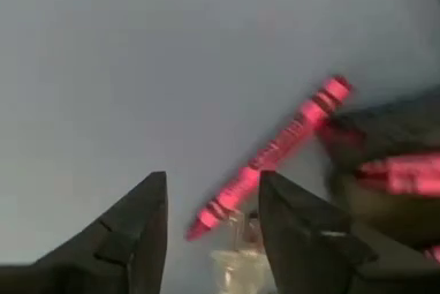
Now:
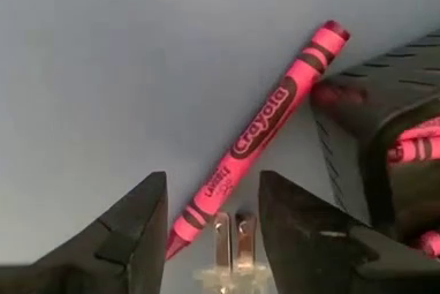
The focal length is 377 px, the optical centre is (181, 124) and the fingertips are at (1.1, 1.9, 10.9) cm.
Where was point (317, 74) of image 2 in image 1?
[325, 114]
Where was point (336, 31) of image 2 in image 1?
[343, 84]
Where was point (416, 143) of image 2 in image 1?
[405, 178]
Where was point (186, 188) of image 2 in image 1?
[208, 189]
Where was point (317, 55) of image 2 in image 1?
[326, 100]
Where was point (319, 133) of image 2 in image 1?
[324, 163]
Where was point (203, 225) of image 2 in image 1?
[222, 217]
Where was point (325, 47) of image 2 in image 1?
[333, 95]
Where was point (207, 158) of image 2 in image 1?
[230, 167]
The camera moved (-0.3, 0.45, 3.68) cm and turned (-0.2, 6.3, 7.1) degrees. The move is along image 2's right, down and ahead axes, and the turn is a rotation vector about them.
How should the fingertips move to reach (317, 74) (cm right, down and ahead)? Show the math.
In image 1: (325, 114)
Lens distortion: small
Without the rotation = (325, 114) rotated by (0.2, -6.3, -7.1) degrees = (277, 98)
Parallax in x = 277 - 317 = -40 px
Pixels from centre = 277 - 181 = 96 px
Depth = (focal length * move right - pixels from centre * move ahead) / parallax = (377 * (-0.3) - 96 * 3.68) / (-40) = (-113.1 - 353.28) / (-40) = -466.38 / (-40) = 11.7 cm
Right of the camera = (x - centre x) * depth / focal length = (317 - 181) * 11.7 / 377 = 4.2 cm
Down from the camera = (y - centre y) * depth / focal length = (74 - 124) * 11.7 / 377 = -1.6 cm
From the fingertips = (right, down, depth) - fingertips = (4.2, -1.6, 11.7) - (1.1, 1.9, 10.9) = (3.1, -3.5, 0.8) cm
Between the fingers? no
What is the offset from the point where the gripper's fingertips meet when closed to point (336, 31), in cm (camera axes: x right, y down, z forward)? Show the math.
In image 1: (343, 84)
Lens distortion: small
Without the rotation = (343, 84) rotated by (0.2, -6.3, -7.1) degrees = (290, 68)
Parallax in x = 290 - 336 = -46 px
Pixels from centre = 290 - 181 = 109 px
Depth = (focal length * move right - pixels from centre * move ahead) / parallax = (377 * (-0.3) - 109 * 3.68) / (-46) = (-113.1 - 401.12) / (-46) = -514.22 / (-46) = 11.2 cm
Right of the camera = (x - centre x) * depth / focal length = (336 - 181) * 11.2 / 377 = 4.6 cm
Down from the camera = (y - centre y) * depth / focal length = (31 - 124) * 11.2 / 377 = -2.8 cm
From the fingertips = (right, down, depth) - fingertips = (4.6, -2.8, 11.2) - (1.1, 1.9, 10.9) = (3.5, -4.7, 0.3) cm
Between the fingers? no
